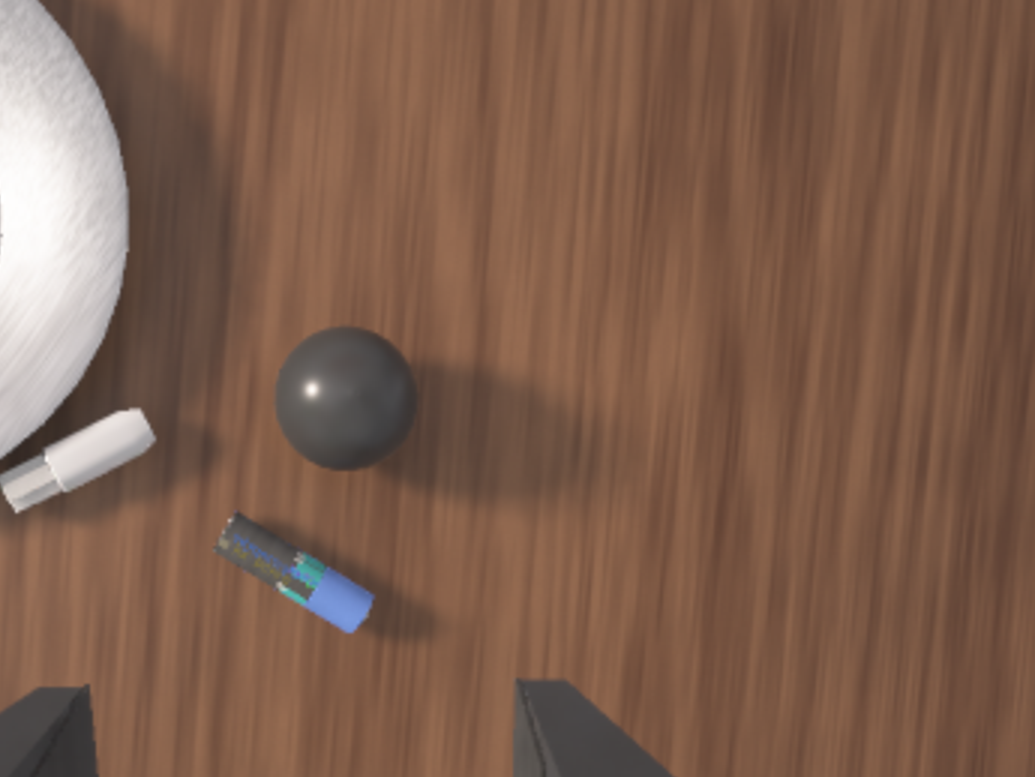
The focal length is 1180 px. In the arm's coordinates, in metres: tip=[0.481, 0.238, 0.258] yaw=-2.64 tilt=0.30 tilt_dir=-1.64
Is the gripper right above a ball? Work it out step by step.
Ball: at (346, 397)
Where the gripper would land: (231, 600)
Offset right in the picture ≈ 0.030 m
Offset up in the picture ≈ 0.060 m
Picture right, in the arm's axes = (cos(yaw), sin(yaw)) = (cos(-2.64), sin(-2.64)) = (-0.877, -0.481)
Picture up, in the arm's axes = (-sin(yaw), cos(yaw)) = (0.481, -0.877)
Move = offset right · picture right + offset up · picture up = 0.030 · (-0.877, -0.481) + 0.060 · (0.481, -0.877) = (0.003, -0.067) m
New position = tip + move = (0.481, 0.238) + (0.003, -0.067) = (0.484, 0.171) m
Length of the move = √(0.003² + (-0.067)²) = 0.067 m
Lined up (within 0.02 m)? 0.067 ≥ 0.02, so no
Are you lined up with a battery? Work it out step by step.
Battery: at (292, 574)
Where the gripper would land: (231, 600)
Offset right in the picture ≈ 0.017 m
Offset up in the picture ≈ 0.009 m
Picture right, in the arm's axes = (cos(yaw), sin(yaw)) = (cos(-2.64), sin(-2.64)) = (-0.877, -0.481)
Picture up, in the arm's axes = (-sin(yaw), cos(yaw)) = (0.481, -0.877)
Move = offset right · picture right + offset up · picture up = 0.017 · (-0.877, -0.481) + 0.009 · (0.481, -0.877) = (-0.011, -0.016) m
New position = tip + move = (0.481, 0.238) + (-0.011, -0.016) = (0.470, 0.222) m
Length of the move = √((-0.011)² + (-0.016)²) = 0.019 m
Lined up (within 0.02 m)? 0.019 < 0.02, so yes
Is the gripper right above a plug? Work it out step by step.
Plug: at (79, 460)
Where the gripper would land: (231, 600)
Offset right in the picture ≈ -0.044 m
Offset up in the picture ≈ 0.044 m
Picture right, in the arm's axes = (cos(yaw), sin(yaw)) = (cos(-2.64), sin(-2.64)) = (-0.877, -0.481)
Picture up, in the arm's axes = (-sin(yaw), cos(yaw)) = (0.481, -0.877)
Move = offset right · picture right + offset up · picture up = -0.044 · (-0.877, -0.481) + 0.044 · (0.481, -0.877) = (0.060, -0.017) m
New position = tip + move = (0.481, 0.238) + (0.060, -0.017) = (0.541, 0.221) m
Length of the move = √(0.060² + (-0.017)²) = 0.062 m
Lined up (within 0.02 m)? 0.062 ≥ 0.02, so no
